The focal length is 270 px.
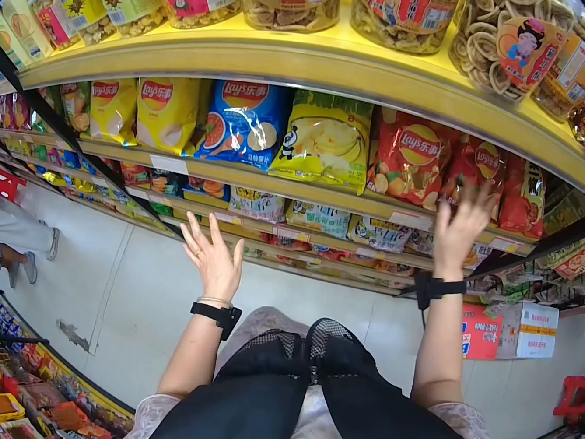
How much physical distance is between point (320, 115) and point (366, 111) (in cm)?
7.9

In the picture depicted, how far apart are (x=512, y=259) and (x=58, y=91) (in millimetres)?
1367

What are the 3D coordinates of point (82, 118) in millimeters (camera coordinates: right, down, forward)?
(-508, -240, 470)

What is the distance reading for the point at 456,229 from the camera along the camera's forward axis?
1.235ft

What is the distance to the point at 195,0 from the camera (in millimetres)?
195

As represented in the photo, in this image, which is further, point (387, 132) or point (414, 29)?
point (387, 132)

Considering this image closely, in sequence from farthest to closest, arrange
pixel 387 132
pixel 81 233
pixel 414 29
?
pixel 81 233 → pixel 387 132 → pixel 414 29

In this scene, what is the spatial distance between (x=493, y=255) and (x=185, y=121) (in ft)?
2.906

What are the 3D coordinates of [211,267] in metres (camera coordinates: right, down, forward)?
(-0.143, 0.087, 0.460)

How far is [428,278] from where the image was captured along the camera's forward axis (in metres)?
0.431

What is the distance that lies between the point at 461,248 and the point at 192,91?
530 mm

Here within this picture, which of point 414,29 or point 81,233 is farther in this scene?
point 81,233

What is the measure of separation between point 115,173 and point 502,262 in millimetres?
1284

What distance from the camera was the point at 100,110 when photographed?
432 mm

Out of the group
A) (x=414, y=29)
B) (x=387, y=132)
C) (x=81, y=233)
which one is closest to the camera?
(x=414, y=29)

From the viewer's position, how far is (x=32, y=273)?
4.079 feet

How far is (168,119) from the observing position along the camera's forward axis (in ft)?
1.384

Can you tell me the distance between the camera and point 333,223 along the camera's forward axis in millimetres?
660

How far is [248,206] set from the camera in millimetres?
650

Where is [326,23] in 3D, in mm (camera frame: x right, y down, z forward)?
(38, -193, 214)

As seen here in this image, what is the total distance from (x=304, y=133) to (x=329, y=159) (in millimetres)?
58

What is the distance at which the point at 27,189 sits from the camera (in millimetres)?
1383
